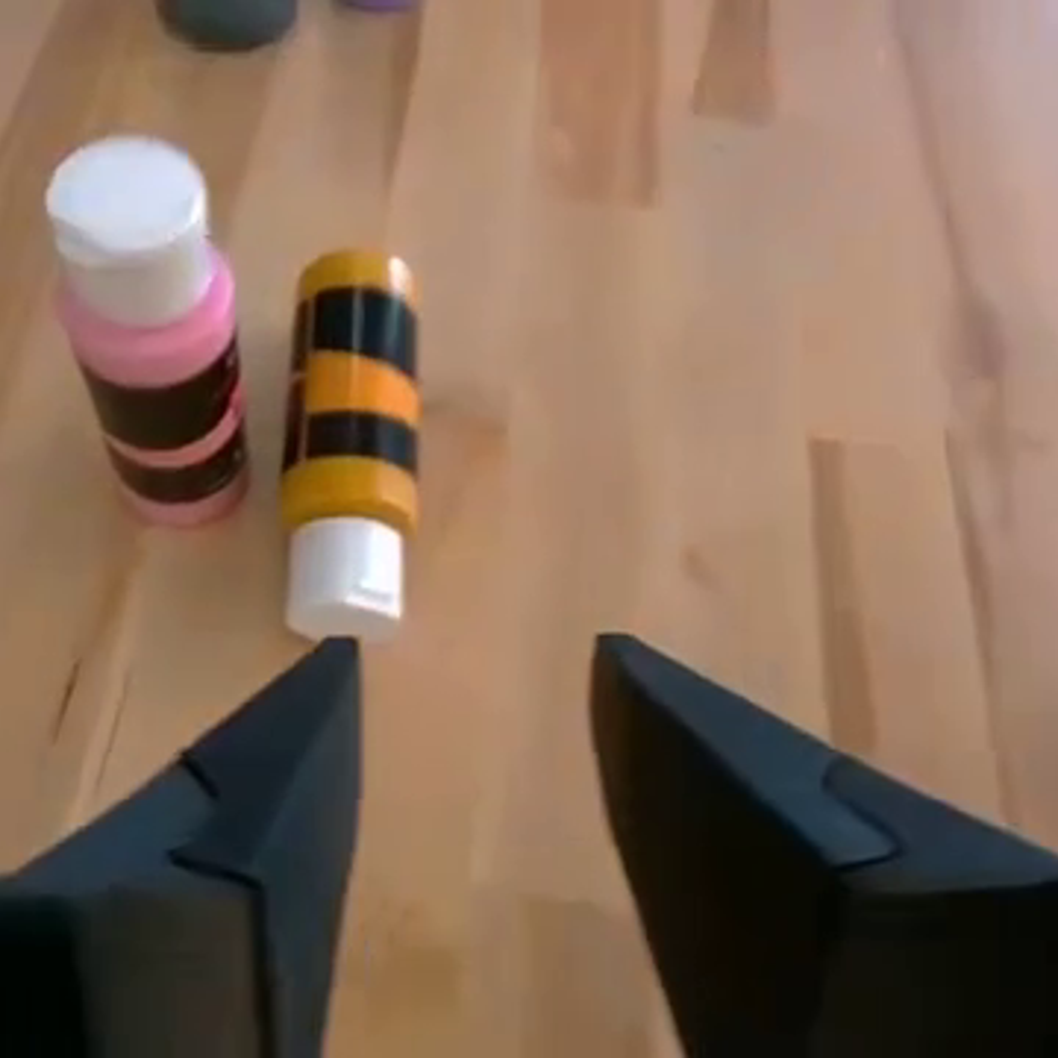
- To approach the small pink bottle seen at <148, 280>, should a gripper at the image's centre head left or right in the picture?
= left
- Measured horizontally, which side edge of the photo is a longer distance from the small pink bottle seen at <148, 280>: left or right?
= right
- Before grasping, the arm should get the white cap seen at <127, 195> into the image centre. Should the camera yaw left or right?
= left
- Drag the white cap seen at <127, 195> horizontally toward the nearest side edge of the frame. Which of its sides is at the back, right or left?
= right
